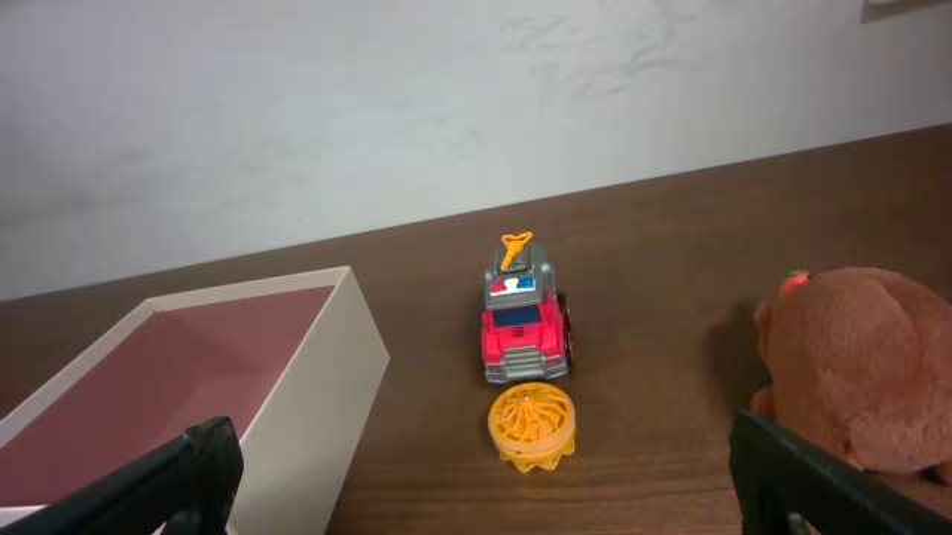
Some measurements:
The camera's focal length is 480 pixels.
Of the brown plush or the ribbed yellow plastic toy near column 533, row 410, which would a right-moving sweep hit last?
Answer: the brown plush
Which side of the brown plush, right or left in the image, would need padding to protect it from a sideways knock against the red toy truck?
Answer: left
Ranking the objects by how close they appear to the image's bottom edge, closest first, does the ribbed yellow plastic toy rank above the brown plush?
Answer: yes
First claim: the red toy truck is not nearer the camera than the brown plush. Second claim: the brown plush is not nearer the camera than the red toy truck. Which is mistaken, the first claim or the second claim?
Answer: the second claim
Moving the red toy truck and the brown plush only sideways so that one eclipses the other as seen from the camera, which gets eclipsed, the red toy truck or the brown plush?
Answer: the red toy truck
